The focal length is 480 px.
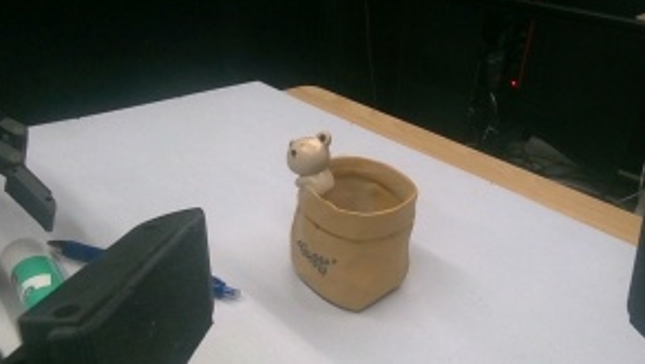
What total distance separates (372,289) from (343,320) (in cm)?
2.7

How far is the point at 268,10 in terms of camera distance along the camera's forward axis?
1.379 metres

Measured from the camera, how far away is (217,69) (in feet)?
4.338

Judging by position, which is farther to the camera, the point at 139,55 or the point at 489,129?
the point at 489,129

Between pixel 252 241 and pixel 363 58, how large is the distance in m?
1.284

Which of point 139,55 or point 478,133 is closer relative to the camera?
point 139,55

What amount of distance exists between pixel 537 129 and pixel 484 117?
24.9cm

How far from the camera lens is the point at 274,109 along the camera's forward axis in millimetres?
634

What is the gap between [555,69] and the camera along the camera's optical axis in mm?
1831

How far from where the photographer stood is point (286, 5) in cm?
141.3

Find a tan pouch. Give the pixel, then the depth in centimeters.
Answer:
(350,232), 28.1 centimeters

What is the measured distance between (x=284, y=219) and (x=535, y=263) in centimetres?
20.7

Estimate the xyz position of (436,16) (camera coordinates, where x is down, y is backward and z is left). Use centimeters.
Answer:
(-52.0, -149.8, -35.9)

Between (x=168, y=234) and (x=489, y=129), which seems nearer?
(x=168, y=234)

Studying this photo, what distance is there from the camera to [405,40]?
1542 millimetres

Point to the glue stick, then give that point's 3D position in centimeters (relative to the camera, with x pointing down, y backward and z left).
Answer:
(33, 269), at (5.4, -30.5, 17.4)

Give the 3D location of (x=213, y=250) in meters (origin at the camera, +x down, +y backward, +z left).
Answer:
(0.052, -0.368, 0.081)

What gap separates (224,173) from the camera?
18.82 inches

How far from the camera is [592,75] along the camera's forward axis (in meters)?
1.670
